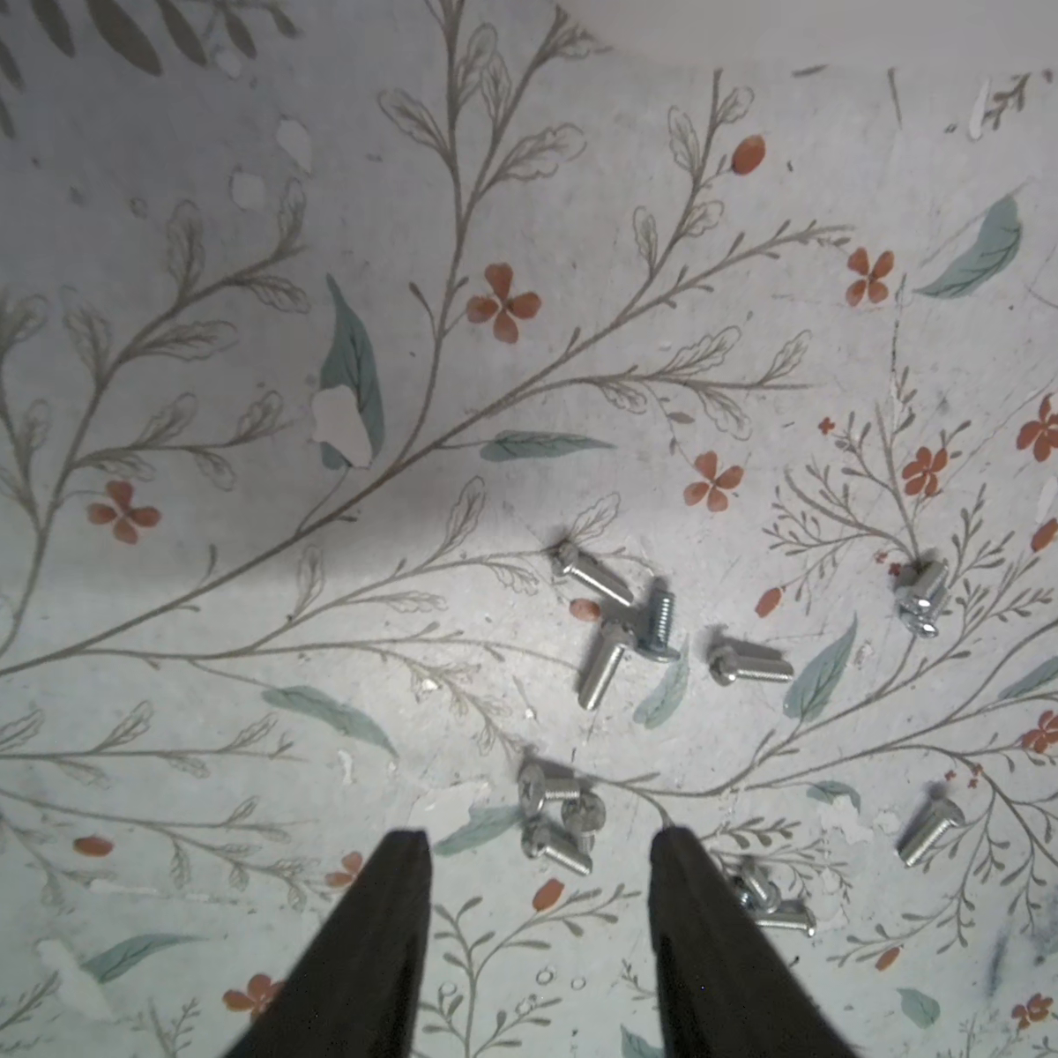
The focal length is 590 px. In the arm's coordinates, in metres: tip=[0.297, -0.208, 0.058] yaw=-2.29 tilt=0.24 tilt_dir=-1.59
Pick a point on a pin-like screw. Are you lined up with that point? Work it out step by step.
Pin-like screw: at (734, 666)
Going straight down, the gripper lands at: (513, 672)
Gap right in the picture ≈ 0.058 m
Gap up in the picture ≈ -0.004 m
Picture right, in the arm's axes = (cos(yaw), sin(yaw)) = (cos(-2.29), sin(-2.29)) = (-0.659, -0.752)
Picture up, in the arm's axes = (-sin(yaw), cos(yaw)) = (0.752, -0.659)
Move = gap right · picture right + gap up · picture up = 0.058 · (-0.659, -0.752) + (-0.004) · (0.752, -0.659) = (-0.041, -0.041) m
New position = tip + move = (0.297, -0.208) + (-0.041, -0.041) = (0.256, -0.249) m
Distance to move = √((-0.041)² + (-0.041)²) = 0.058 m
Lined up (within 0.02 m)? 0.058 ≥ 0.02, so no
